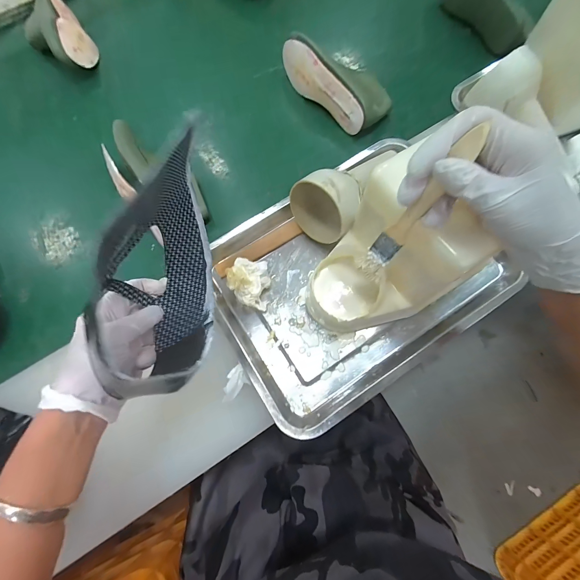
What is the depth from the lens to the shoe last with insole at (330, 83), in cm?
55.4
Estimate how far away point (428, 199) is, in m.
0.232
